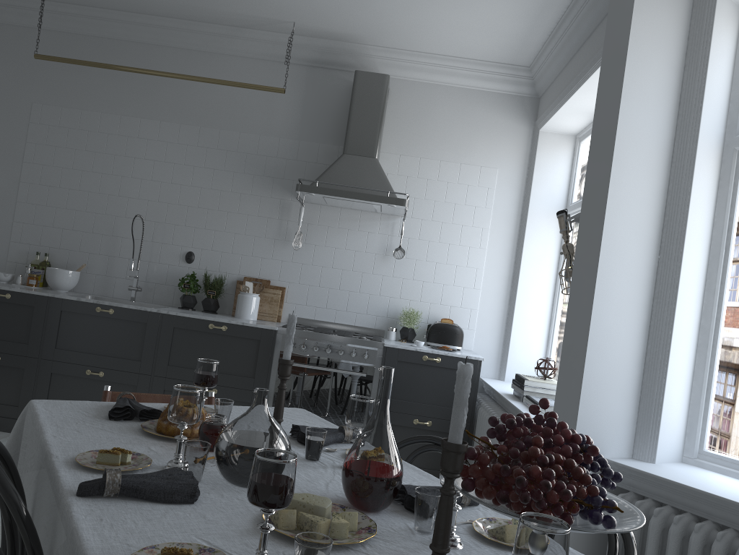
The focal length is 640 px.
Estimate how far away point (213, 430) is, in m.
1.852
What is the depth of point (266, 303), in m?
5.212
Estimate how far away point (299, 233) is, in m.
5.102
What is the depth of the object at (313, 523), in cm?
135.1
